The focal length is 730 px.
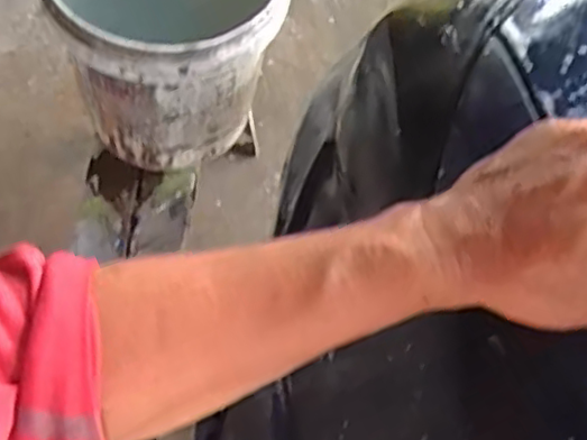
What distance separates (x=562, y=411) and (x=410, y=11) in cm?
29.6

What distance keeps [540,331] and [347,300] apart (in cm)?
8.6

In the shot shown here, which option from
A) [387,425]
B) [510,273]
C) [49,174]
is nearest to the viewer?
[510,273]

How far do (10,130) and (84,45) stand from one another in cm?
101.9

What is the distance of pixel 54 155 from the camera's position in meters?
1.61

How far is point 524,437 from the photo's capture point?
32.2 centimetres

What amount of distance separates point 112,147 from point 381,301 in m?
0.87

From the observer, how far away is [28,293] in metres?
0.31

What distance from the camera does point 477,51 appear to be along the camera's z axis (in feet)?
1.54

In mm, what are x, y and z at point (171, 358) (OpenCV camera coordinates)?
(-53, 59, 312)

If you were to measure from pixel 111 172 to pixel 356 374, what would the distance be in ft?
2.54

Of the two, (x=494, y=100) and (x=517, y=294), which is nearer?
(x=517, y=294)

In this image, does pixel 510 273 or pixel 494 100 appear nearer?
pixel 510 273

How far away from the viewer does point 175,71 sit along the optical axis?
2.769 ft

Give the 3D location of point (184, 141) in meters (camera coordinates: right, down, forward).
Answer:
(-0.157, -0.113, 1.041)

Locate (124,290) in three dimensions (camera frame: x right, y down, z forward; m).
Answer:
(-0.076, 0.031, 0.323)

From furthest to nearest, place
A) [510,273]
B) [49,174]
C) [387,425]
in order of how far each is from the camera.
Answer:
[49,174]
[387,425]
[510,273]

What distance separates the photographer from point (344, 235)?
0.34 metres

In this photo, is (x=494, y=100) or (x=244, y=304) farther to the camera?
(x=494, y=100)

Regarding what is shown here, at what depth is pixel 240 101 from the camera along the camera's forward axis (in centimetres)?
100.6

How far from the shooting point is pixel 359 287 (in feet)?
1.07

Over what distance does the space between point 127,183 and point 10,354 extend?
2.848 feet

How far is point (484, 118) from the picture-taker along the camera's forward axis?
1.429 feet
